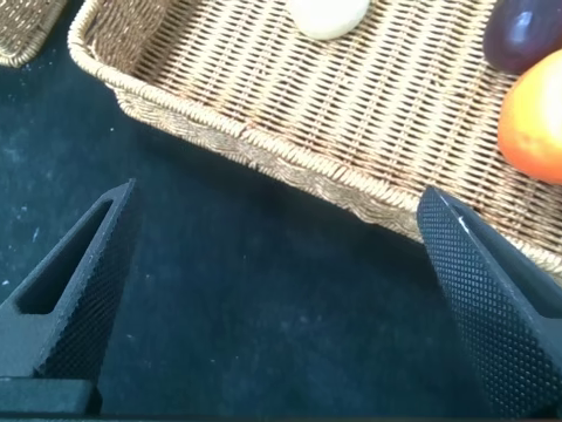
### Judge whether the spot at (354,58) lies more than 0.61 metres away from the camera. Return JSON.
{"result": false}

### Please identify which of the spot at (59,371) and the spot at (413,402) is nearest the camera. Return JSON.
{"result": "spot at (59,371)"}

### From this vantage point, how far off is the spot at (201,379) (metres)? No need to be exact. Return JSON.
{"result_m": 0.24}

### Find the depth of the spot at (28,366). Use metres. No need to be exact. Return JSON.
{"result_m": 0.06}

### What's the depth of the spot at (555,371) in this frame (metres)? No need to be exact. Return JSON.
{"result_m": 0.07}

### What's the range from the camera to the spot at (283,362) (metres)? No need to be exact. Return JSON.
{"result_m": 0.24}

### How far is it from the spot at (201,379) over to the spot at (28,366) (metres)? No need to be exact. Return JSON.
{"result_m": 0.20}

